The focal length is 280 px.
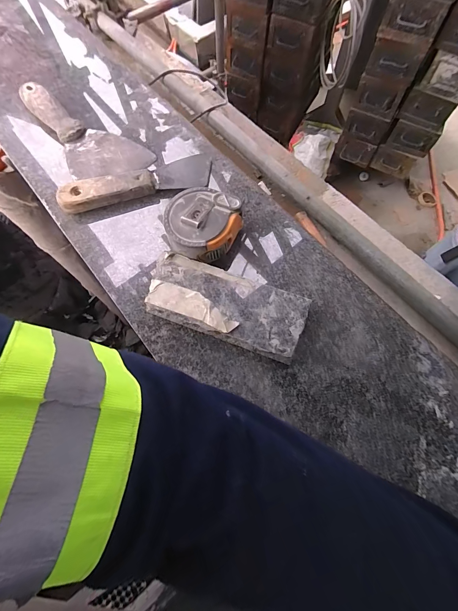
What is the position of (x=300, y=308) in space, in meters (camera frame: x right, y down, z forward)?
(0.064, 0.003, 0.255)

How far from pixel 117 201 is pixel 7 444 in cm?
28.5

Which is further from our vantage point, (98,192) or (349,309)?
(98,192)

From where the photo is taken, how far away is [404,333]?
0.865 feet

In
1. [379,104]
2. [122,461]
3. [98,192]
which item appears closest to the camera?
[122,461]

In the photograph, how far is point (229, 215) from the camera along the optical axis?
10.53 inches

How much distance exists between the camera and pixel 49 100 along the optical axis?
0.347 metres

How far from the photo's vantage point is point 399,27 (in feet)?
3.860

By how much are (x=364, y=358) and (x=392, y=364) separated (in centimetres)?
2.5

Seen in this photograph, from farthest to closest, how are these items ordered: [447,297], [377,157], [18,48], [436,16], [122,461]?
1. [377,157]
2. [436,16]
3. [447,297]
4. [18,48]
5. [122,461]

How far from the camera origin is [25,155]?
0.352m

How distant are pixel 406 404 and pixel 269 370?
0.390 ft

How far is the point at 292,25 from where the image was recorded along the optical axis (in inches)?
51.44

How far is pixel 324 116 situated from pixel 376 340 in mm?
2109

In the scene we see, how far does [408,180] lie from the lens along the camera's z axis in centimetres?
189.3

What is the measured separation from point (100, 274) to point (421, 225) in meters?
2.084

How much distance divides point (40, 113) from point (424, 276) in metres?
0.850

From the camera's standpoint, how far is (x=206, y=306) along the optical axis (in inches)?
10.12

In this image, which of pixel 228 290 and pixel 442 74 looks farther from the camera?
pixel 442 74

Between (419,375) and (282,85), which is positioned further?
(282,85)

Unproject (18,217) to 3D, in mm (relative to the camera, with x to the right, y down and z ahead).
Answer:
(-405, -169, 547)

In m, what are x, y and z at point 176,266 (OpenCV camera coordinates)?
(-0.051, -0.038, 0.273)

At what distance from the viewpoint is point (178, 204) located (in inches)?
10.78
